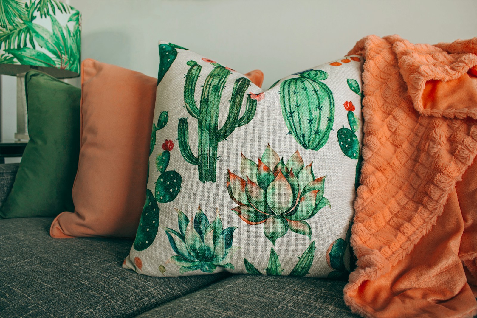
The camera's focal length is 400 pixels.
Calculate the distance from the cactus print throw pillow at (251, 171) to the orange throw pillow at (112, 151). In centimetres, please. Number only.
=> 35.8
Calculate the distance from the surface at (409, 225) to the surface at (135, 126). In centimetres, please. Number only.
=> 60.3
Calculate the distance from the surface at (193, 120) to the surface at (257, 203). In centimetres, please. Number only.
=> 19.6
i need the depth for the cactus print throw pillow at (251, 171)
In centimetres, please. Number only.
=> 71.7
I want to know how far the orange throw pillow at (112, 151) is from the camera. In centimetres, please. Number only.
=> 90.1
